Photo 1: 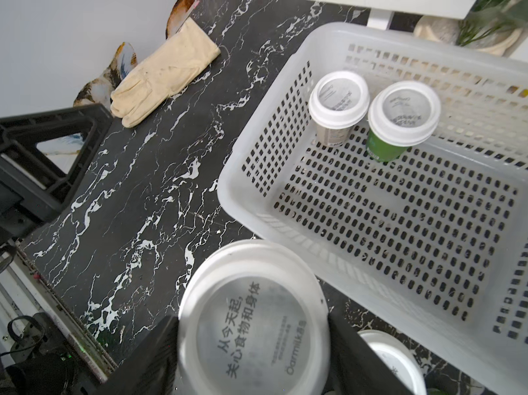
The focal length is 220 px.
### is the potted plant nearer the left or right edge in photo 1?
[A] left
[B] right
[B] right

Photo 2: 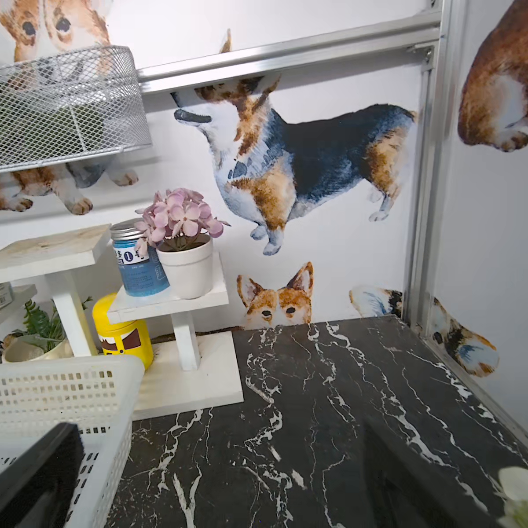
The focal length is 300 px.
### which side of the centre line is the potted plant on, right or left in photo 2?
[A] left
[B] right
[A] left

